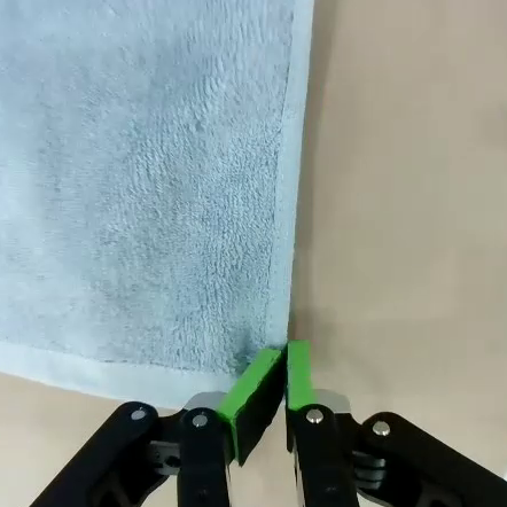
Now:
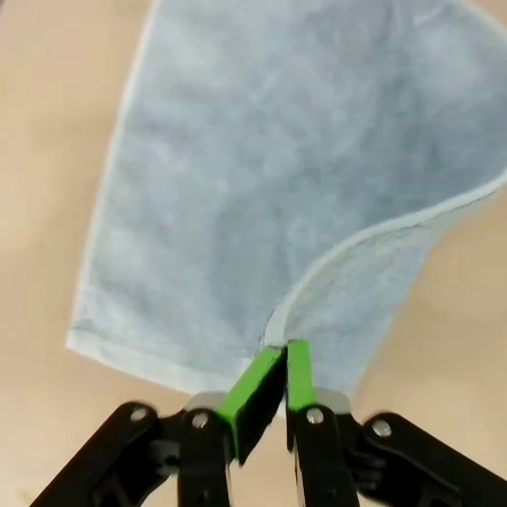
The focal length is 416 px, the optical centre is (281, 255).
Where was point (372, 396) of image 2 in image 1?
[47, 319]
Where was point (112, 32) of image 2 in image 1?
out of view
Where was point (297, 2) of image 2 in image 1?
out of view
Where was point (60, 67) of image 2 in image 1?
out of view
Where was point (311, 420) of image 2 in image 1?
on the gripper
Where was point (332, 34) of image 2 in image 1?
out of view
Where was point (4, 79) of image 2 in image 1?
out of view
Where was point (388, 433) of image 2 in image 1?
on the gripper
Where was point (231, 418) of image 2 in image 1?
on the gripper
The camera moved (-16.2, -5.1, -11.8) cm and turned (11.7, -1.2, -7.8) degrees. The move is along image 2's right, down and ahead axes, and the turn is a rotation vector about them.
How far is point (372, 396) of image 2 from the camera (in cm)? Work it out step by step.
Same point in image 1: (47, 319)
Lens distortion: too large to triangulate
Depth ≈ 26.8 cm
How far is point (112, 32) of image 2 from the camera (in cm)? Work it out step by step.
Same point in image 1: out of view, so can't triangulate
Depth ≈ 24.9 cm
